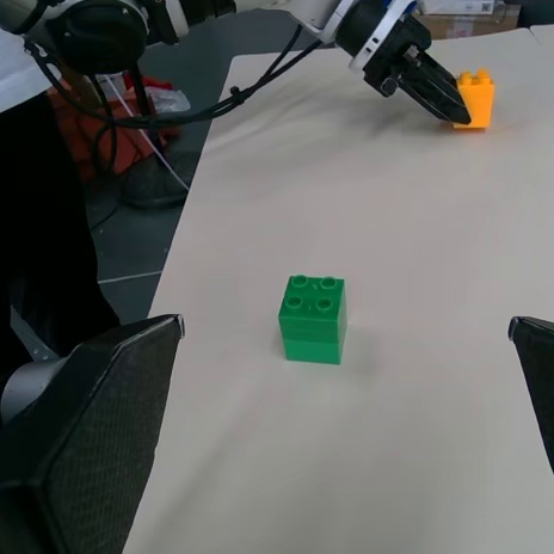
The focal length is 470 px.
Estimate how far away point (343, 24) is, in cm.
39.4
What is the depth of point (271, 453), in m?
0.222
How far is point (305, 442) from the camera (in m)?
0.225
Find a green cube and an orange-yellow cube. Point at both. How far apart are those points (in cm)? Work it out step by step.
Green cube: at (314, 315), depth ≈ 24.1 cm
Orange-yellow cube: at (476, 98), depth ≈ 42.1 cm
Gap in the image plane ≈ 23.4 cm
Depth gap = 42.1 - 24.1 = 18.0 cm
Distance = sqrt(gap in the image plane^2 + depth gap^2) = sqrt(23.4^2 + 18.0^2) = 29.5 cm
